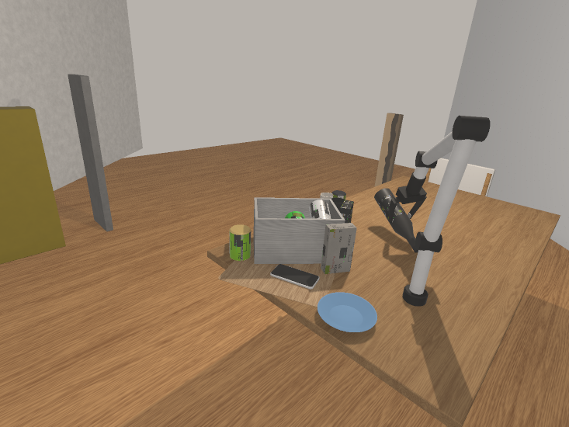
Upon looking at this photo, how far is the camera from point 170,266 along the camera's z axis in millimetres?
2350

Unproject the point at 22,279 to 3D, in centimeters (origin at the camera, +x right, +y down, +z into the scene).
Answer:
(-172.5, 43.4, 212.0)

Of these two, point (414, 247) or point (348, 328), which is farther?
point (414, 247)

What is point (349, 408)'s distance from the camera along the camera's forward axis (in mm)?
1430

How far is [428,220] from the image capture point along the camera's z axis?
86.3cm

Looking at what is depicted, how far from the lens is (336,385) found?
1532 millimetres

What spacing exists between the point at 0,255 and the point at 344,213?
2449 mm

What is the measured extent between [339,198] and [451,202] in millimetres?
660

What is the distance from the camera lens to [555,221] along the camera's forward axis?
163.4 cm

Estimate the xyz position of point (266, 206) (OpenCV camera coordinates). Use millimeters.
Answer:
(-68, -24, 1242)

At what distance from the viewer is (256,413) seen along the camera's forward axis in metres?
1.386

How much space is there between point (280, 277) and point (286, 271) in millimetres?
39

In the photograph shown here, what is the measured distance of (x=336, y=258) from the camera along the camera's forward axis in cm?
107.1

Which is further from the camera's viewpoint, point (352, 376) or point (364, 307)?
point (352, 376)

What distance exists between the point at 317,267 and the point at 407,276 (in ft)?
0.990

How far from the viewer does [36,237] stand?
7.732ft

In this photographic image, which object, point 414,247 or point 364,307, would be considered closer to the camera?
point 364,307
